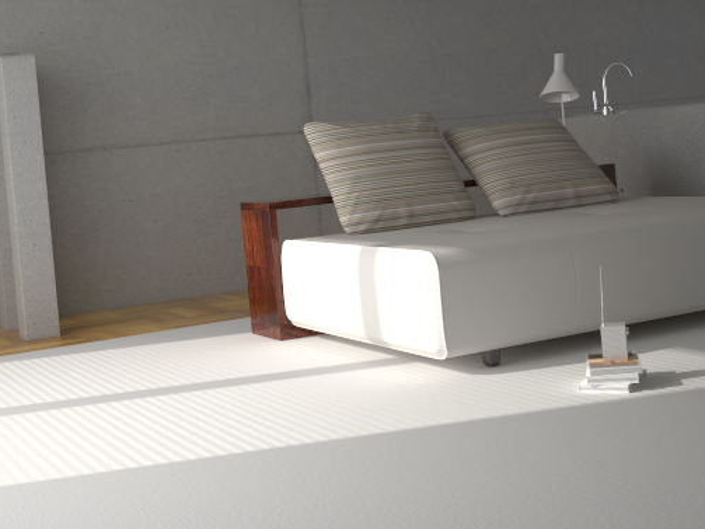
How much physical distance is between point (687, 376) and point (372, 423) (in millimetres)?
1230

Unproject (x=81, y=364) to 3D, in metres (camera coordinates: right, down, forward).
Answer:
(-1.36, 0.50, 6.33)

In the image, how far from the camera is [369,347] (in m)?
6.04

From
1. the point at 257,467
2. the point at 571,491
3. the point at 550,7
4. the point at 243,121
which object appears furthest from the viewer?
the point at 550,7

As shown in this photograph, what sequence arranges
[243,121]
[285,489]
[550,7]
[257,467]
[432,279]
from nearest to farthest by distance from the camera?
[285,489] < [257,467] < [432,279] < [243,121] < [550,7]

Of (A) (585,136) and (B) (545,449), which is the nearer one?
(B) (545,449)

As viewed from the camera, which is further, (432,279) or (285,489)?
(432,279)

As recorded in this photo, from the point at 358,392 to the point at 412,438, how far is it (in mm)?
849

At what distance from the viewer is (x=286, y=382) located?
5.36 meters

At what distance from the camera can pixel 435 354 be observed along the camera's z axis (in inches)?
202

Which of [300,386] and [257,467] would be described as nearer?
[257,467]

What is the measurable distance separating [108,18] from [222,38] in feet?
2.74

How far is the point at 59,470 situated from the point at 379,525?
1370mm

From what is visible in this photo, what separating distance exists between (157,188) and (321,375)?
11.6 ft

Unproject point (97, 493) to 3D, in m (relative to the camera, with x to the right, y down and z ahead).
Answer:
(-0.78, 0.69, 3.88)

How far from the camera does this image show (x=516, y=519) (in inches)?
128

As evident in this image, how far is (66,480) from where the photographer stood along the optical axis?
4.06 meters

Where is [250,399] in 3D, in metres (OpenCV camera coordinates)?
(-0.41, 0.54, 5.08)

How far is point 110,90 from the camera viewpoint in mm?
8427

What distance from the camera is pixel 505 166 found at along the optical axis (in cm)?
670

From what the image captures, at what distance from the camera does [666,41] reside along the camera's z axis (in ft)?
34.6

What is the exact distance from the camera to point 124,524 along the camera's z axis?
3.53m

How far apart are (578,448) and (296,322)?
269 centimetres
